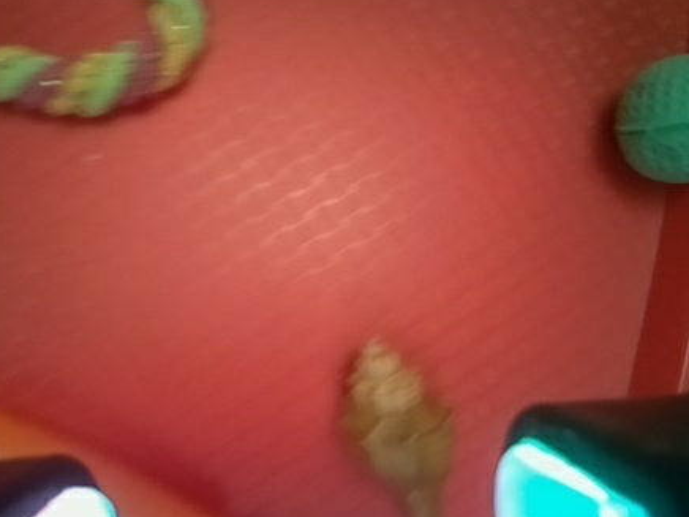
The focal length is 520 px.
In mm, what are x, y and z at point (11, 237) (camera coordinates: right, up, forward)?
(-107, 7, 160)

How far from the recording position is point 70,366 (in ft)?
0.521

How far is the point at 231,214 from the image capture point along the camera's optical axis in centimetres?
17.0

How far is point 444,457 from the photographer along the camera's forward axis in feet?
0.498

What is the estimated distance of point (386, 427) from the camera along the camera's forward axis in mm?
146

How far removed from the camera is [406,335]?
0.572 ft

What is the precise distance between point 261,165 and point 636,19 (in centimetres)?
14.8

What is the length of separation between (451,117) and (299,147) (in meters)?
0.053

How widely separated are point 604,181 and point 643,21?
0.210 feet

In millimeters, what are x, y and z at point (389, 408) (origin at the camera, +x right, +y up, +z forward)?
(13, -42, 146)

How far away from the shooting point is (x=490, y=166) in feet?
0.602

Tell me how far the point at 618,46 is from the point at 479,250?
0.093m

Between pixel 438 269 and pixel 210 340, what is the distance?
7.9 cm

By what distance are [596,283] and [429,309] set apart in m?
0.061

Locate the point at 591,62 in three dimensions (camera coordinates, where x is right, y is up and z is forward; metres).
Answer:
(0.088, 0.070, 0.192)

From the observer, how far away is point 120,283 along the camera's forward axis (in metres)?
0.163

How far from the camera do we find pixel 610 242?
0.187 metres

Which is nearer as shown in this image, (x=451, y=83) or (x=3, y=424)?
(x=3, y=424)

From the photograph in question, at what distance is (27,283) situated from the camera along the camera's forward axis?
0.159 m

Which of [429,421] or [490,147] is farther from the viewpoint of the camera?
[490,147]
